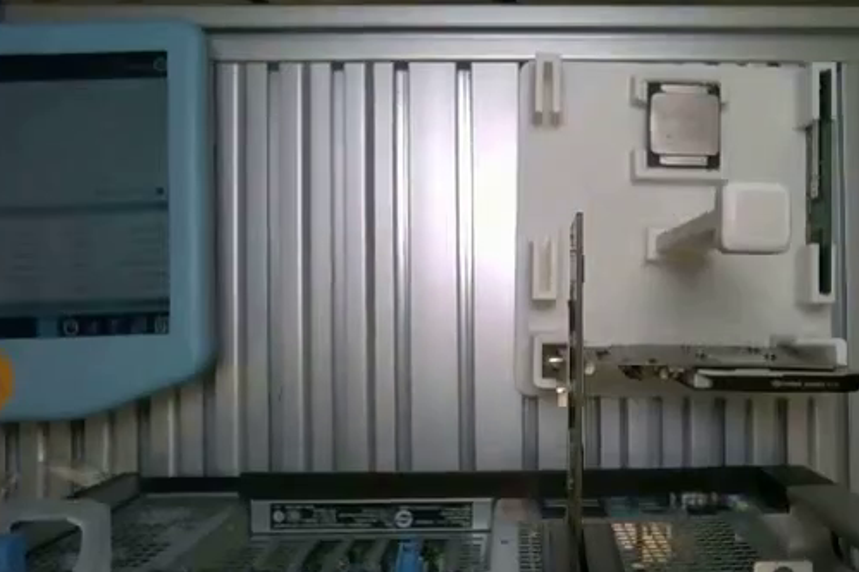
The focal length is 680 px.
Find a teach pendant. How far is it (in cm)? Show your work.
Pixel: (80, 214)
Endpoints: (96, 23), (96, 410)
Size in the image = 410 - 23 = 387 px
Actual size ≈ 22.3 cm
Depth = focal length · actual size / size in the image = 680 · 22.3 / 387 = 39.2 cm
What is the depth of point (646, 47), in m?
0.432
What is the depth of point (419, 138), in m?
0.428
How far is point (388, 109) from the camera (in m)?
0.428
